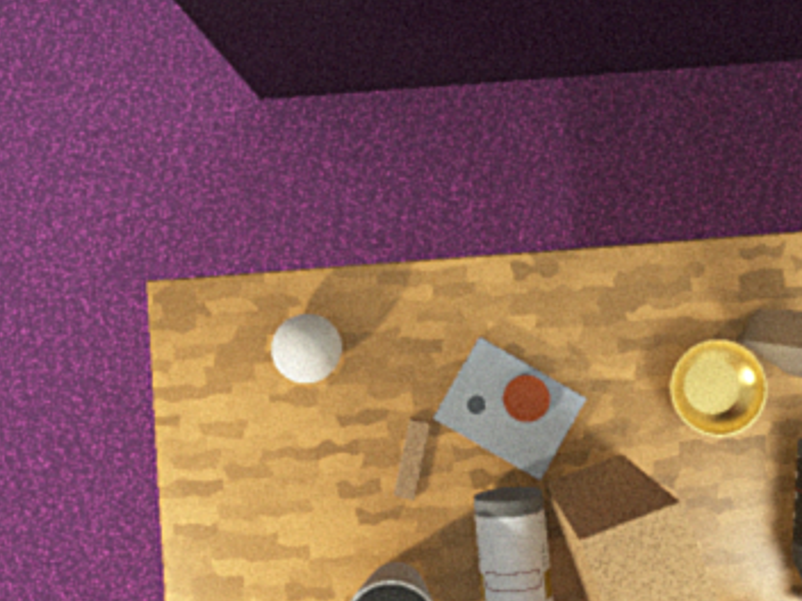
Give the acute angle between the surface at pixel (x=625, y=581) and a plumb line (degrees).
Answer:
90°
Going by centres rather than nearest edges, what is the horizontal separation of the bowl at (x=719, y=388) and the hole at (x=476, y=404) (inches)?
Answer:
9.3 in
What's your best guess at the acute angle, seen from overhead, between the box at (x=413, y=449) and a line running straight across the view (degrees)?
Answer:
78°
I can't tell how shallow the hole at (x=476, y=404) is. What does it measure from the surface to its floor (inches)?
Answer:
0.6 in
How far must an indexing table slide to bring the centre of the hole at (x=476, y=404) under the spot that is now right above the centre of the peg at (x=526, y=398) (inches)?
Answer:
1.9 in
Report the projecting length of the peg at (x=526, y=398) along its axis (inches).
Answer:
0.3 in
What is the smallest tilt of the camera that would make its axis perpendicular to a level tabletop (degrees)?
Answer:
2°
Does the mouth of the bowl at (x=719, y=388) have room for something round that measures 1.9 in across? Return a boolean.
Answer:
true
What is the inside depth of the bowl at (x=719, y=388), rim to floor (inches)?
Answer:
0.9 in
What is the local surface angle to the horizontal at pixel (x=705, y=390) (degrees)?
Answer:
0°
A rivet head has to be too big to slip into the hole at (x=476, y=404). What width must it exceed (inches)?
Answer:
0.7 in
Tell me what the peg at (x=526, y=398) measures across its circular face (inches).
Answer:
1.8 in
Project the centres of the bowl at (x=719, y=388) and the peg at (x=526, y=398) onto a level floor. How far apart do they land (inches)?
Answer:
7.4 in
